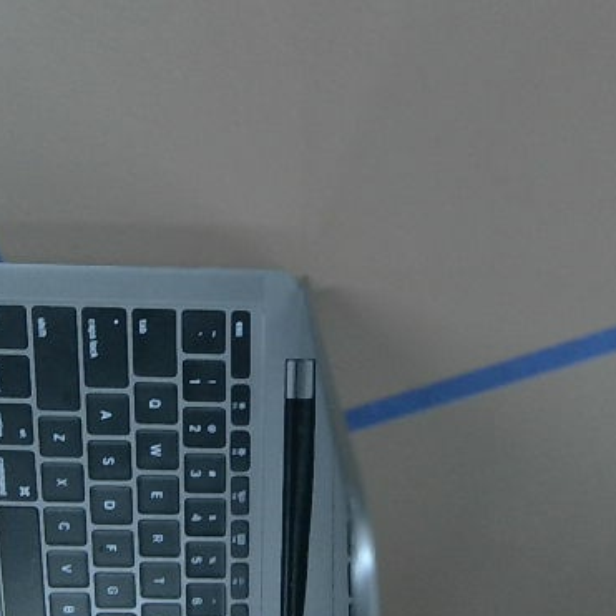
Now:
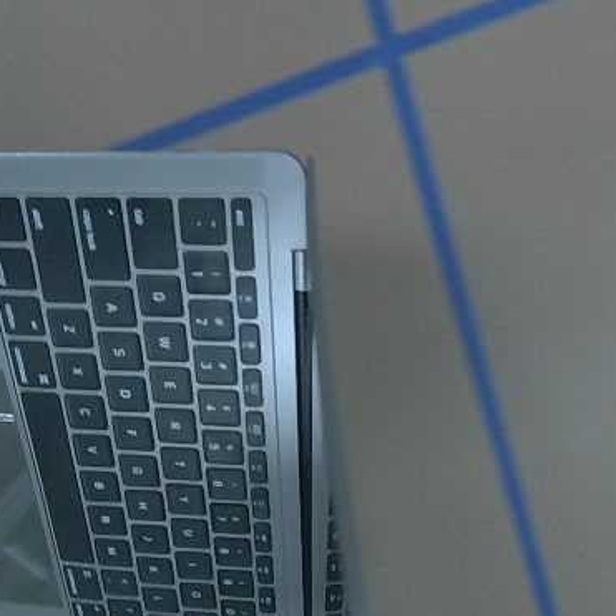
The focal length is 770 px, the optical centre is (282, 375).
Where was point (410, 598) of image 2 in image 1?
out of view
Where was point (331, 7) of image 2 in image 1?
out of view
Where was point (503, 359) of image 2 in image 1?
out of view
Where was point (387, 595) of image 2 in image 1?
out of view
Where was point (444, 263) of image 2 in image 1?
out of view
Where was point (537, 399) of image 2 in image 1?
out of view
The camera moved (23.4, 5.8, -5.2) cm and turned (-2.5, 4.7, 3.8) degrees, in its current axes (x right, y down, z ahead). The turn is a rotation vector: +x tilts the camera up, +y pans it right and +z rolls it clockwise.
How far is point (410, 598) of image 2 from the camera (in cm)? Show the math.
Same point in image 1: out of view, so can't triangulate
Estimated depth ≈ 45.4 cm
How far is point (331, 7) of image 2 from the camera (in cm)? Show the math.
Same point in image 1: out of view, so can't triangulate
Estimated depth ≈ 35.9 cm
